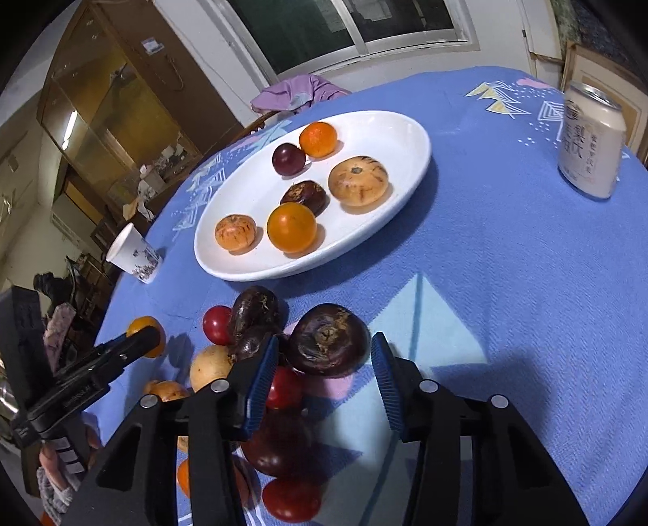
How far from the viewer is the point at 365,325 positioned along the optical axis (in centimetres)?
15.0

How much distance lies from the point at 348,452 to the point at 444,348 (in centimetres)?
7.8

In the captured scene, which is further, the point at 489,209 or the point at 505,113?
the point at 505,113

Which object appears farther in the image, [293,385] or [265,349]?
[293,385]

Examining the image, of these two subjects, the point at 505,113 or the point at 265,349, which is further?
the point at 505,113

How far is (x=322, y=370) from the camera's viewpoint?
0.129 metres

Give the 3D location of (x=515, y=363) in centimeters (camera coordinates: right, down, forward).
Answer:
(10.0, 4.7, 9.7)

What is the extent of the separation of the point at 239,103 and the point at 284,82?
1.516 feet

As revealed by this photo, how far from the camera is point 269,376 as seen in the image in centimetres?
10.0

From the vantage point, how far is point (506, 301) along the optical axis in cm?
11.8

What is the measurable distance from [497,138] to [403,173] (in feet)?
0.436

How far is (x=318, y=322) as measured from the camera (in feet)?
0.463

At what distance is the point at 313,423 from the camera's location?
0.421 feet

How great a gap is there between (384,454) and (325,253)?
11.9 cm

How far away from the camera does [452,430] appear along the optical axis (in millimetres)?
54

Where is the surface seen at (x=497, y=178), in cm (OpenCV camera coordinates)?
(14.9, -8.4, 16.6)

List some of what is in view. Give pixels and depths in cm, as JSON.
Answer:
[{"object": "dark fruit", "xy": [329, 339], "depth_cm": 13.4}]

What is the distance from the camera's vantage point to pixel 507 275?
0.125m
